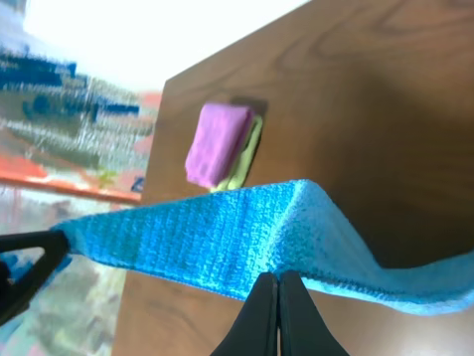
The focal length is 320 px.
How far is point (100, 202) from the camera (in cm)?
107.8
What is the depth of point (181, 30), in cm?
73.5
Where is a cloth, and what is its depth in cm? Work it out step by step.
Pixel: (225, 122)
Edge pixels: (205, 187), (230, 105)
Size in pixels = √((230 - 205)² + (187 - 105)²) = 86 px
Actual size ≈ 14.9 cm
Distance from the camera = focal length × actual size / size in pixels = 320 × 14.9 / 86 = 55.4 cm
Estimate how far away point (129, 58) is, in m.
0.912
